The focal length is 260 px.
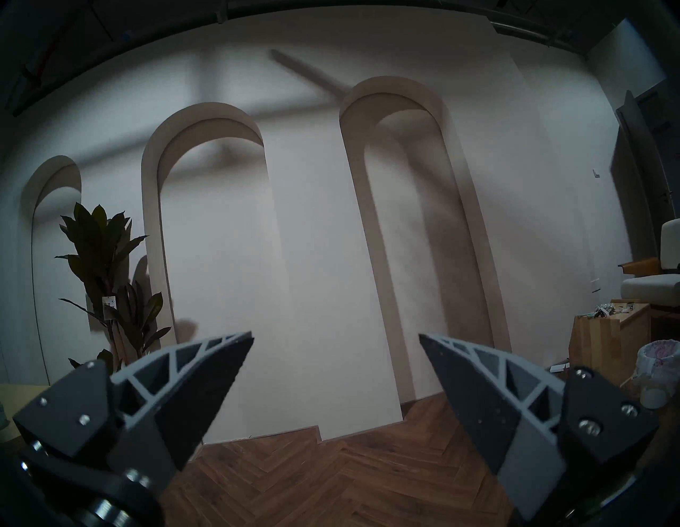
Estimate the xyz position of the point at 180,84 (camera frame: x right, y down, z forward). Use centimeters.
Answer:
(-107.3, -123.0, 154.8)

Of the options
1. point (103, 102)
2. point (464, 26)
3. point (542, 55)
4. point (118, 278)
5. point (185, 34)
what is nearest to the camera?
point (118, 278)

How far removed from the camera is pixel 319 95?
161.5cm

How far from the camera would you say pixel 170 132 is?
64.06 inches

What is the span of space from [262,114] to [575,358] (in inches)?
95.74

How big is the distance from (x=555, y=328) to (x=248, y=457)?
212.0cm

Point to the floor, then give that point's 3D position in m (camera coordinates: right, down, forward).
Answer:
(337, 476), at (0.005, 0.968, 1.057)

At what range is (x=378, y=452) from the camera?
1179mm

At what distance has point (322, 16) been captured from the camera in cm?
170.4

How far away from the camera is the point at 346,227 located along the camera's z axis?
153.2cm

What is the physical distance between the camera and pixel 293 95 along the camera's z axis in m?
1.601

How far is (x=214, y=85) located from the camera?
1.566 meters

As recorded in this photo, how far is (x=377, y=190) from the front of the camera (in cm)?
177.4

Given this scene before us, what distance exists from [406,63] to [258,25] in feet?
3.764

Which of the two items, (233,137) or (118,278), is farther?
(233,137)

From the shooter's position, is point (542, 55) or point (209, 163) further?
point (542, 55)

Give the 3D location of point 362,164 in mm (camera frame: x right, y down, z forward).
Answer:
(185, -693, 1789)

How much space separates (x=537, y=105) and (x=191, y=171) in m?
3.008
